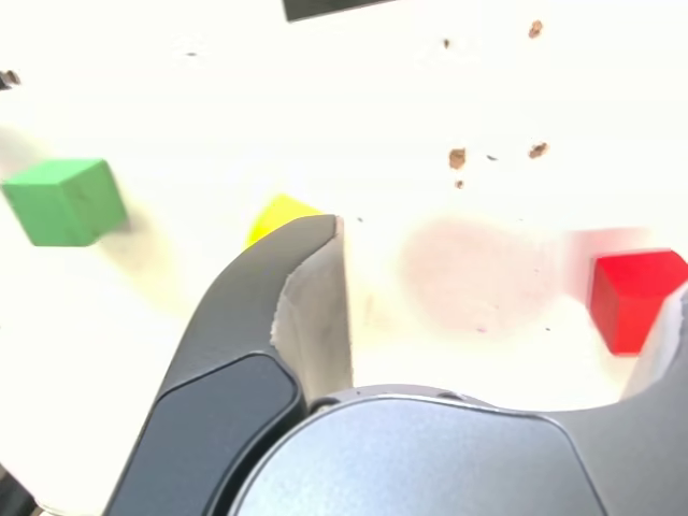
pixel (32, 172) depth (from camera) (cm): 24.0
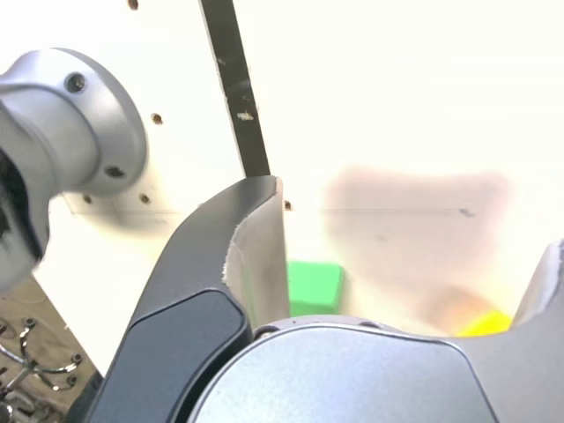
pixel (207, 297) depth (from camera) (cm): 7.3
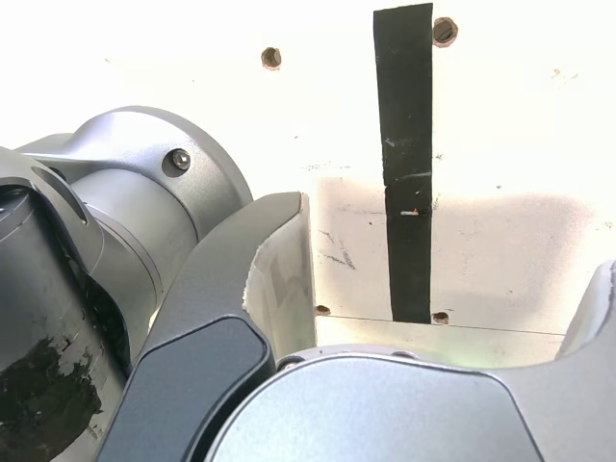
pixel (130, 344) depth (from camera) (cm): 14.0
